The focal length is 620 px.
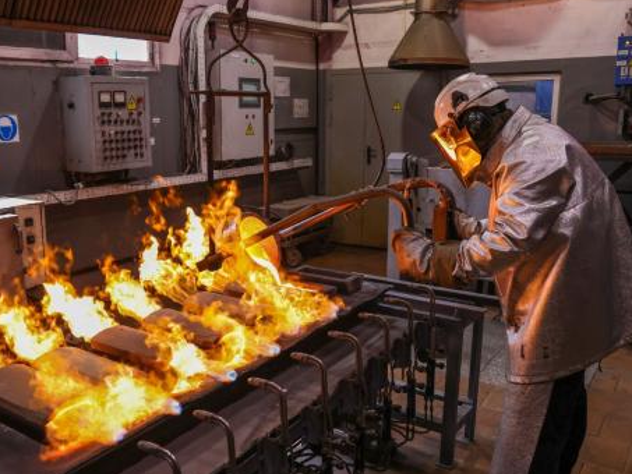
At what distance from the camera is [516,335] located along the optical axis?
224cm

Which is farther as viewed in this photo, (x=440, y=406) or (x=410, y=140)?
(x=410, y=140)

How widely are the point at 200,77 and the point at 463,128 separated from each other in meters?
3.65

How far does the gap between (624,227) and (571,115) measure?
4.29 meters

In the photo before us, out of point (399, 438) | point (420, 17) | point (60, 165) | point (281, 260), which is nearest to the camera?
point (281, 260)

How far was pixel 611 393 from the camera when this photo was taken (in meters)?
3.95

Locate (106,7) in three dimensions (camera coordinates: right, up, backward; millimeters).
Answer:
(-623, 684, -1802)

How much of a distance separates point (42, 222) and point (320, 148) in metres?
4.59

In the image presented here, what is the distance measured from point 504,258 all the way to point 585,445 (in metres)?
1.80

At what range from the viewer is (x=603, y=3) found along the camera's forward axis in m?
5.94

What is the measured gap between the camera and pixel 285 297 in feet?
8.78

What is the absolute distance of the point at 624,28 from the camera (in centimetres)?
586

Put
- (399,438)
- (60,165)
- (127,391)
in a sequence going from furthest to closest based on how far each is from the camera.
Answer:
(60,165) → (399,438) → (127,391)

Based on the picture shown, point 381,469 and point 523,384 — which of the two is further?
point 381,469

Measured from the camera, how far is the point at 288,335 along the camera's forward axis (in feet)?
7.60

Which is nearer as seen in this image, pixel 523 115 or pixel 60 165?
pixel 523 115

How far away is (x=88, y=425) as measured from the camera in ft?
5.26

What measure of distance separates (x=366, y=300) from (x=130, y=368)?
1.25 metres

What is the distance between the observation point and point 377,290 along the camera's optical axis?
299 centimetres

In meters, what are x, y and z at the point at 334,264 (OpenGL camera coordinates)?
(0.19, -0.30, -6.74)

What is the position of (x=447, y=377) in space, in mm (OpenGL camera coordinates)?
(608, -656, -2925)

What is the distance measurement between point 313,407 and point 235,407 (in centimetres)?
26

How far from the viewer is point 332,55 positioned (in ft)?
24.2
